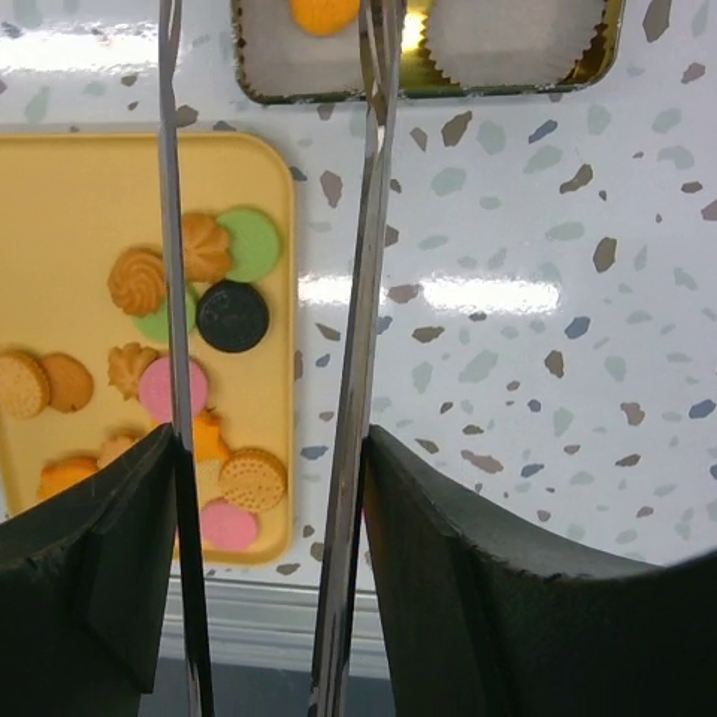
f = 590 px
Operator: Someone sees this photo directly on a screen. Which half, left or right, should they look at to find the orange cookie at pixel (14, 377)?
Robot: Left
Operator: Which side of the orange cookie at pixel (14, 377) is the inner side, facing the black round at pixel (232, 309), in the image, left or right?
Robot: Right
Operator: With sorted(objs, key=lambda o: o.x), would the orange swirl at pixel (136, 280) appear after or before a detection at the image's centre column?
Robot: Before
